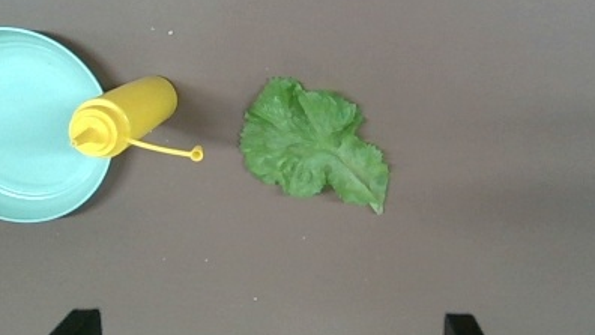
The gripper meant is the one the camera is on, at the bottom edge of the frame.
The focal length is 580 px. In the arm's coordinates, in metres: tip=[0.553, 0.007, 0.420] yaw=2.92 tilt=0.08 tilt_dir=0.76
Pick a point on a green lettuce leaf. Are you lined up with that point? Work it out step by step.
Green lettuce leaf: at (301, 143)
Where the gripper would land: (319, 101)
Gap right in the picture ≈ -0.020 m
Gap up in the picture ≈ -0.043 m
Picture right, in the arm's axes = (cos(yaw), sin(yaw)) = (cos(2.92), sin(2.92)) = (-0.976, 0.220)
Picture up, in the arm's axes = (-sin(yaw), cos(yaw)) = (-0.220, -0.976)
Move = gap right × picture right + gap up × picture up = -0.020 × (-0.976, 0.220) + (-0.043) × (-0.220, -0.976) = (0.029, 0.038) m
New position = tip + move = (0.553, 0.007) + (0.029, 0.038) = (0.582, 0.045) m
Length of the move = √(0.029² + 0.038²) = 0.048 m
Lined up (within 0.02 m)? 0.048 ≥ 0.02, so no
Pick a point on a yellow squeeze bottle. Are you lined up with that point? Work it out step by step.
Yellow squeeze bottle: at (110, 123)
Where the gripper would land: (319, 101)
Gap right in the picture ≈ -0.154 m
Gap up in the picture ≈ 0.005 m (measured in the arm's xy plane; from this camera angle, the point appears below the landing spot)
Picture right, in the arm's axes = (cos(yaw), sin(yaw)) = (cos(2.92), sin(2.92)) = (-0.976, 0.220)
Picture up, in the arm's axes = (-sin(yaw), cos(yaw)) = (-0.220, -0.976)
Move = gap right × picture right + gap up × picture up = -0.154 × (-0.976, 0.220) + 0.005 × (-0.220, -0.976) = (0.149, -0.039) m
New position = tip + move = (0.553, 0.007) + (0.149, -0.039) = (0.702, -0.032) m
Length of the move = √(0.149² + (-0.039)²) = 0.154 m
Lined up (within 0.02 m)? 0.154 ≥ 0.02, so no
